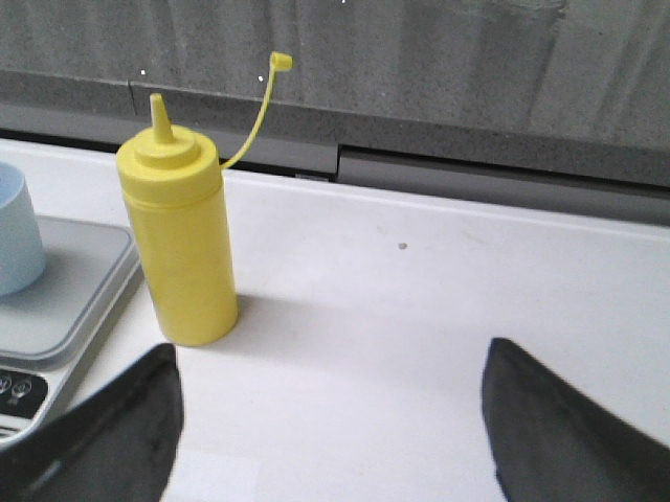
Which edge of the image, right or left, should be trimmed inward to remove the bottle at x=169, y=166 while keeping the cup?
right

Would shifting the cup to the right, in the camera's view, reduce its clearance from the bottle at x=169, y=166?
yes

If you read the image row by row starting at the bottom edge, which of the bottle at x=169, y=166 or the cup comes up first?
the cup

